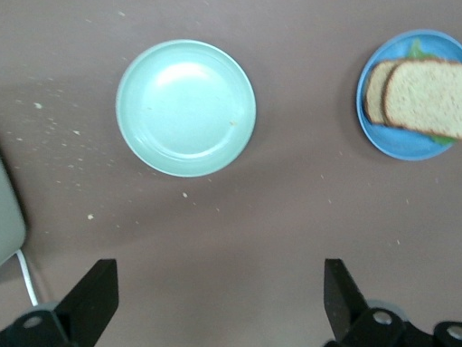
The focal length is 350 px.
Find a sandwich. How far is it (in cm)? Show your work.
Pixel: (437, 99)
Edges: (422, 133), (434, 58)
Size in the image = √((434 - 422)² + (133 - 58)²) = 76 px
True size ≈ 10.7 cm
Distance from the camera = focal length · true size / size in the image = 350 · 10.7 / 76 = 49.3 cm
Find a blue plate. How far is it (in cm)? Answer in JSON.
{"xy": [404, 149], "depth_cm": 56.1}
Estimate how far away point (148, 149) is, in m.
0.522
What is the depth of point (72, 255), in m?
0.553
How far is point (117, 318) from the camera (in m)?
0.581
